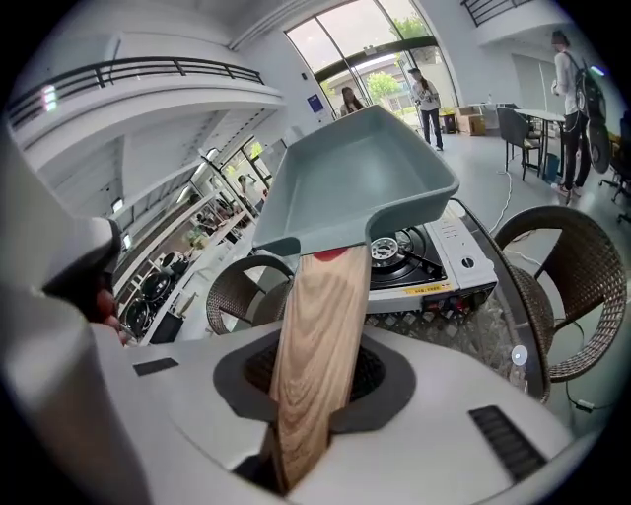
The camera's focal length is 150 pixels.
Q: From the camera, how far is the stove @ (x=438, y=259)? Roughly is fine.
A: It's 10 inches away.
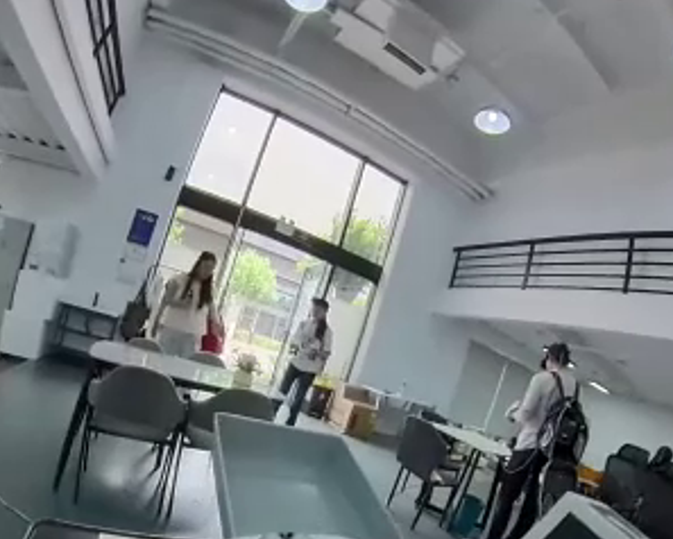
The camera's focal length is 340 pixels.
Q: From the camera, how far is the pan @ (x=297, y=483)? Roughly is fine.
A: It's 14 inches away.
